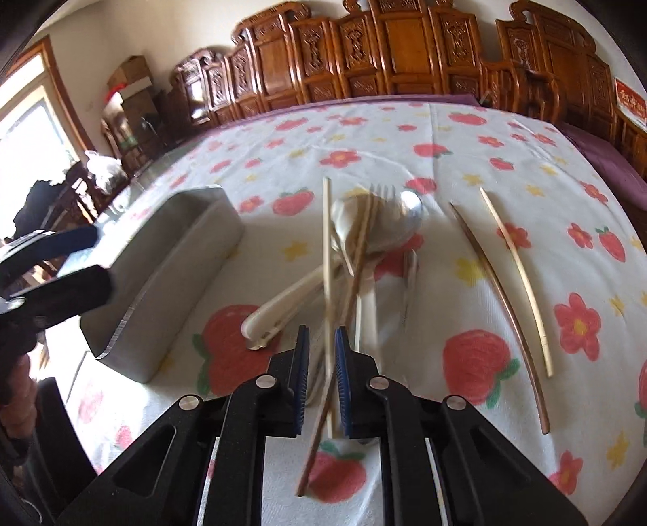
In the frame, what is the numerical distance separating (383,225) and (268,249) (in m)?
0.112

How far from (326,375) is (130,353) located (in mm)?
155

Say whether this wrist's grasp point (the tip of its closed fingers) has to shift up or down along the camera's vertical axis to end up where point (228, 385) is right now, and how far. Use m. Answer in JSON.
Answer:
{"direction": "down", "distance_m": 0.042}

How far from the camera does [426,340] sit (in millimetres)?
142

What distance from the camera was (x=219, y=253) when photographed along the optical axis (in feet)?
0.748

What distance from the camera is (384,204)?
0.178m

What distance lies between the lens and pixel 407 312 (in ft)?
0.517

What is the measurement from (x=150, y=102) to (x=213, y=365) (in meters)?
2.246

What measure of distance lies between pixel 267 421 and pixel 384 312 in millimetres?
114

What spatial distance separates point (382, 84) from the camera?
2.937 feet

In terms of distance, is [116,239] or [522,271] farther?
[116,239]

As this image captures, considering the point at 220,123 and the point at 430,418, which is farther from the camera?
the point at 220,123

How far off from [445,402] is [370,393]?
0.026 metres

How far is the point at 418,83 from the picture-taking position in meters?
0.823

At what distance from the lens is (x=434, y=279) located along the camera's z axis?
167 mm

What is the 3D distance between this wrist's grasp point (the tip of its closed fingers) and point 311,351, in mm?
31

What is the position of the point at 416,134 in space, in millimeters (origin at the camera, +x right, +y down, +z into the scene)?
(147, -215, 325)

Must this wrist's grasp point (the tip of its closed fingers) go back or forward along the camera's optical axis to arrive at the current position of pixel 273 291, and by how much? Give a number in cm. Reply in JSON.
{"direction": "forward", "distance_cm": 6.8}

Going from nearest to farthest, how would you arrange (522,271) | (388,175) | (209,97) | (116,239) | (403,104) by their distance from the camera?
1. (522,271)
2. (388,175)
3. (116,239)
4. (403,104)
5. (209,97)

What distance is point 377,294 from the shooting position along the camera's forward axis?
172 mm

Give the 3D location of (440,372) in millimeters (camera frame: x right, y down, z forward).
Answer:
(70, 58, 127)

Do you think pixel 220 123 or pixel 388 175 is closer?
pixel 388 175

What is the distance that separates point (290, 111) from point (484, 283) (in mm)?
1255

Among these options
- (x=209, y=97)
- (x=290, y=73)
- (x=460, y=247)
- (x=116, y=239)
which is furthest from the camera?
(x=209, y=97)

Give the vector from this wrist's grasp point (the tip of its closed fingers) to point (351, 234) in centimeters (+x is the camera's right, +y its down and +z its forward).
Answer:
(1.9, -6.3, 4.0)

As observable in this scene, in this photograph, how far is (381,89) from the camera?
35.99 inches

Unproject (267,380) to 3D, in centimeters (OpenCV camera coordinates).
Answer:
(-1.9, 3.6, 7.8)
